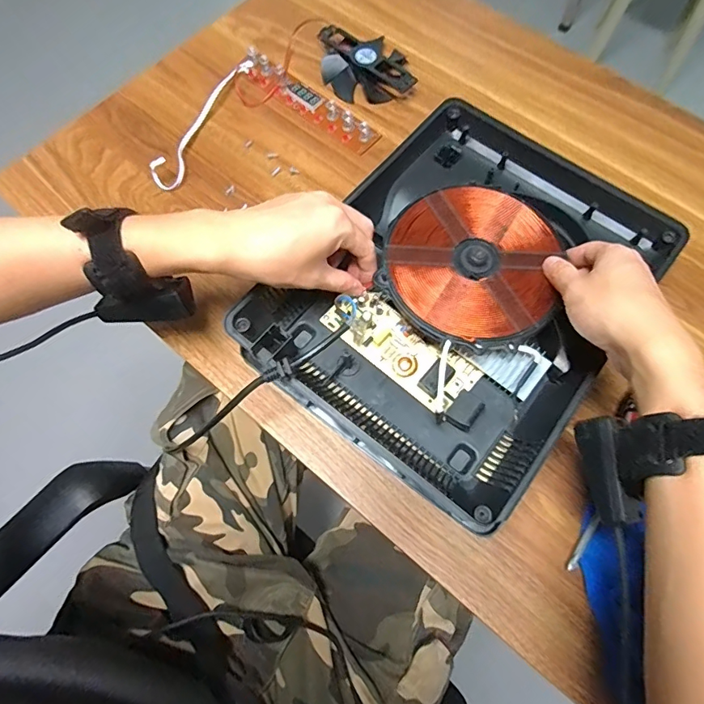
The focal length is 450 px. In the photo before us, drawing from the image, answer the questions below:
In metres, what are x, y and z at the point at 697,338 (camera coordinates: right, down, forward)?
(0.334, -0.013, 0.428)

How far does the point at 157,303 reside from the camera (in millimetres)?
370

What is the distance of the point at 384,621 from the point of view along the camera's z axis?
0.47 m

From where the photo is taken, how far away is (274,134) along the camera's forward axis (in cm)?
53.4

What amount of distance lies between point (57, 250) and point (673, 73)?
2067mm

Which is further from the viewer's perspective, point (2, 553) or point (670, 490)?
point (2, 553)

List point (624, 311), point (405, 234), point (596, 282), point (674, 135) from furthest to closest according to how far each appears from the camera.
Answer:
point (674, 135) > point (405, 234) > point (596, 282) > point (624, 311)

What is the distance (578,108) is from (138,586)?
2.377 ft

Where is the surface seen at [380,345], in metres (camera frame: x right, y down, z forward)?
(0.026, -0.006, 0.406)

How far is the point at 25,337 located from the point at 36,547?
233 millimetres

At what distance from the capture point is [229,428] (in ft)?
1.55

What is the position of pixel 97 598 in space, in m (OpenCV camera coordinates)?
(-0.254, 0.247, 0.456)

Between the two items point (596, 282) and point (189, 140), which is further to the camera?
point (189, 140)

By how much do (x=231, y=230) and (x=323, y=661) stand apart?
41.3 cm

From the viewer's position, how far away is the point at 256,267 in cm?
33.6

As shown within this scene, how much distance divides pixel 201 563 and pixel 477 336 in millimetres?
346

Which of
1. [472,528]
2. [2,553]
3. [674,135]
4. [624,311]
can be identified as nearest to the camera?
[624,311]

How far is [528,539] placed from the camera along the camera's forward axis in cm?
36.7

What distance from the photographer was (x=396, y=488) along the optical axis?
38.5cm

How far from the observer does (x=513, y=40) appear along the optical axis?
578mm

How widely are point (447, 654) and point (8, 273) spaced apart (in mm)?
554

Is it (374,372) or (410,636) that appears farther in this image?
(410,636)

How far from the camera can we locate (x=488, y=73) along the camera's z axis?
0.56 metres
